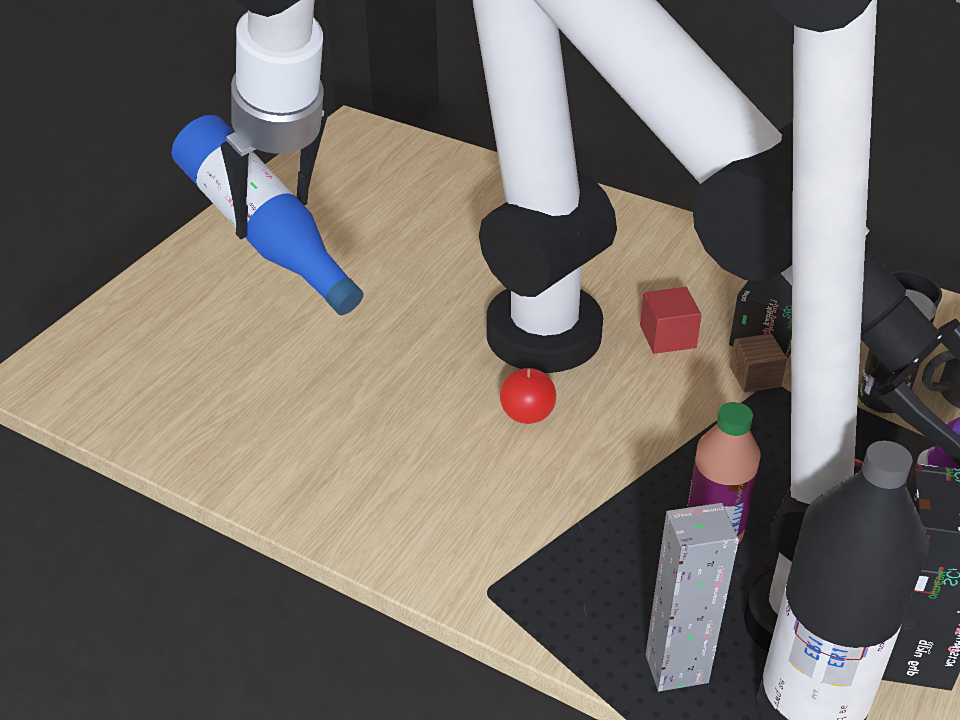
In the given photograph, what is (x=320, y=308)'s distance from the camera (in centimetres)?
143.9

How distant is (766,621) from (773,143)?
0.411 m

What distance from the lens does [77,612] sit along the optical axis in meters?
1.893

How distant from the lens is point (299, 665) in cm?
181.8

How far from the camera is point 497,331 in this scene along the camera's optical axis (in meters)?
1.351

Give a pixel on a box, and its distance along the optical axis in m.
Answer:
(690, 595), 0.957 m

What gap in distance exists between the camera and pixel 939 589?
960 mm

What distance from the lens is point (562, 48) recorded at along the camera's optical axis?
129.84 inches

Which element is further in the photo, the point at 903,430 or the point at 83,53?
the point at 83,53

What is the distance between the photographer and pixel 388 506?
120.4 centimetres

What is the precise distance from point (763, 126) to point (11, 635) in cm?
141.6

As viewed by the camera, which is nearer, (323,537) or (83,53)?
(323,537)

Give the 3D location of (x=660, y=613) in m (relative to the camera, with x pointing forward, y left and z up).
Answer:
(1.000, -0.149, -0.209)

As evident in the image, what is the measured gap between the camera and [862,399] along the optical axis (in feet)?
4.278

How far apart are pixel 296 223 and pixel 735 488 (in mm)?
463

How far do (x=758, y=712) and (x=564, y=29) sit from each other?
616 millimetres

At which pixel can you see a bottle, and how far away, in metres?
(727, 465), 1.085 metres

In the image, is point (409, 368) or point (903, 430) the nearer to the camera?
point (903, 430)

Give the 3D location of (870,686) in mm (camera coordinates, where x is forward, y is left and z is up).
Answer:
(934, -301, -252)
